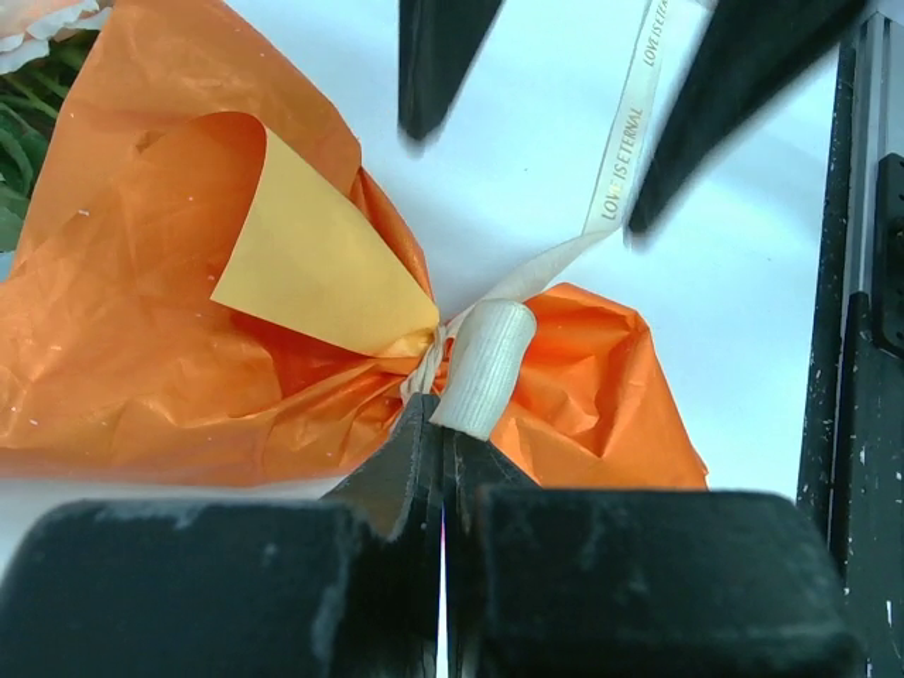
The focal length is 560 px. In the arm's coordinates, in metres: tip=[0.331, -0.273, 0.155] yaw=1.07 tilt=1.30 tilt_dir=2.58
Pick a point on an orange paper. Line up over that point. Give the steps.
Orange paper: pixel (136, 380)
Going straight down, the gripper lands at: (440, 409)
Offset right in the picture ≈ -0.094 m
Offset up in the picture ≈ 0.020 m
Picture right, in the arm's axes = (cos(yaw), sin(yaw)) = (cos(1.07), sin(1.07)) = (0.480, 0.877)
Picture up, in the arm's axes = (-sin(yaw), cos(yaw)) = (-0.877, 0.480)
Move = offset right × picture right + offset up × picture up = -0.094 × (0.480, 0.877) + 0.020 × (-0.877, 0.480) = (-0.063, -0.073) m
New position = tip + move = (0.331, -0.273) + (-0.063, -0.073) = (0.268, -0.346) m
Distance to move = √((-0.063)² + (-0.073)²) = 0.096 m
Lined up before the move (within 0.02 m)? 0.096 ≥ 0.02, so no
